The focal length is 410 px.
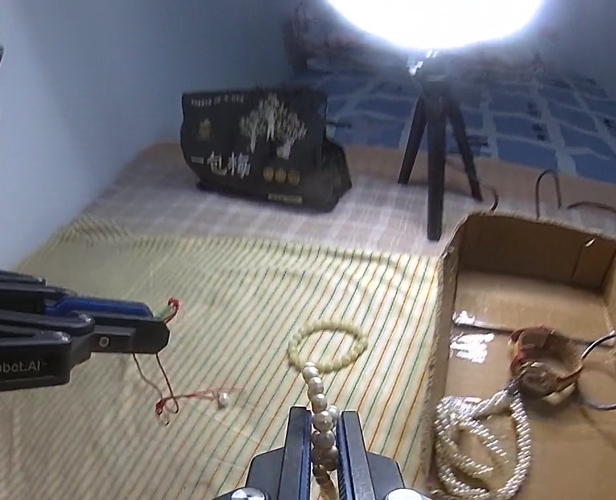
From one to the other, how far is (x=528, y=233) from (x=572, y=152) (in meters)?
0.447

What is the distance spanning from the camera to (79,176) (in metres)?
0.606

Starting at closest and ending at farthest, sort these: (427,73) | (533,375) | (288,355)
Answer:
(533,375) < (288,355) < (427,73)

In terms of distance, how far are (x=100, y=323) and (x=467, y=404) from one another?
235mm

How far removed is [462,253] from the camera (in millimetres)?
367

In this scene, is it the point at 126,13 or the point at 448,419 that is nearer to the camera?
the point at 448,419

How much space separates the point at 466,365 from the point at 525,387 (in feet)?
0.166

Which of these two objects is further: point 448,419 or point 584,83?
point 584,83

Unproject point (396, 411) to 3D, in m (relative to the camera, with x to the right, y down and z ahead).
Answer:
(0.064, 0.115, 0.272)

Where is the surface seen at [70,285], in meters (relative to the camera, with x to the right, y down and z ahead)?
(-0.298, 0.034, 0.448)

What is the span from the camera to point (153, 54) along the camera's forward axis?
2.319ft

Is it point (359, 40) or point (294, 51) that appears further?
point (294, 51)

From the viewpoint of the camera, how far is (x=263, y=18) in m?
1.027

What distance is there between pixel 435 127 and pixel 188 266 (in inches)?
12.13

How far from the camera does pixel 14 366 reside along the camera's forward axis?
108mm

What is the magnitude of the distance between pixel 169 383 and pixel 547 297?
352 millimetres

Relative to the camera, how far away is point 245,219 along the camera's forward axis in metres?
0.506

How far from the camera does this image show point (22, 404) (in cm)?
31.4

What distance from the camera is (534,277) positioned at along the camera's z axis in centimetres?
35.5

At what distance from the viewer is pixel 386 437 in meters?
0.257

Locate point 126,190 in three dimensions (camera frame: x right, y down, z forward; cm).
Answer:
(-30.8, -11.0, 64.3)

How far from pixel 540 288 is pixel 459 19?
27.2 cm

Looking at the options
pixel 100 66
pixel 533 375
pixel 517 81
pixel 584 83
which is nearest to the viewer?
pixel 533 375
